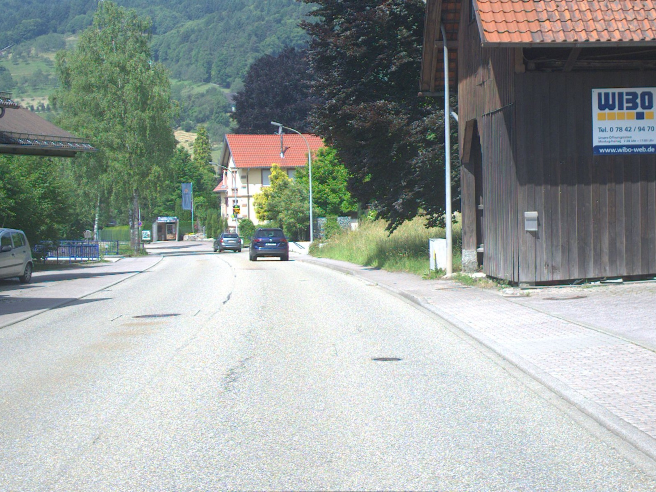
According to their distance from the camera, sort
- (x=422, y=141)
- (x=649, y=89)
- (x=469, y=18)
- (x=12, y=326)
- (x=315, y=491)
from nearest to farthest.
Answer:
(x=315, y=491)
(x=12, y=326)
(x=649, y=89)
(x=469, y=18)
(x=422, y=141)

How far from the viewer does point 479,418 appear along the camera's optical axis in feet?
36.2

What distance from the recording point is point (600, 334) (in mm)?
17514

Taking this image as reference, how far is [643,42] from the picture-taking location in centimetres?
2504

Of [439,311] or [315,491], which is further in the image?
[439,311]

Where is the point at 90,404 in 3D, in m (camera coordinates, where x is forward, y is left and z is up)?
(11.79, 1.99, -1.32)

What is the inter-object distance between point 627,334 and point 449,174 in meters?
24.1

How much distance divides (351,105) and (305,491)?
33815 millimetres

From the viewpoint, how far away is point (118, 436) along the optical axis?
9893mm

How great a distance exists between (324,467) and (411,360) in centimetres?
682

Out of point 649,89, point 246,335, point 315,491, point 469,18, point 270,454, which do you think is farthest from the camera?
point 469,18

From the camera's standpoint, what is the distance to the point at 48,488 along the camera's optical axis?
313 inches

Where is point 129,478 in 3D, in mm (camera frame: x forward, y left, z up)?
(8324, 1175, -1366)

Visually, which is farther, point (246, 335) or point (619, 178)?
point (619, 178)

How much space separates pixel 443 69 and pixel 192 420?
25.8 m

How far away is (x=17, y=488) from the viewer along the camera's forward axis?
800 centimetres

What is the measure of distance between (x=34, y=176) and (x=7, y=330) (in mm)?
46094

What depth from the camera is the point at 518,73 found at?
27.7m

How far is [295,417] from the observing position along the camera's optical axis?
10952 millimetres

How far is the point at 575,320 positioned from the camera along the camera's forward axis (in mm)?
19881

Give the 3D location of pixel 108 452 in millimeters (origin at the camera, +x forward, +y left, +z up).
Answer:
(9241, 1445, -1349)

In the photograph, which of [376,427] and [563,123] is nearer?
[376,427]

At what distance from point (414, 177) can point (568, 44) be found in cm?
1634
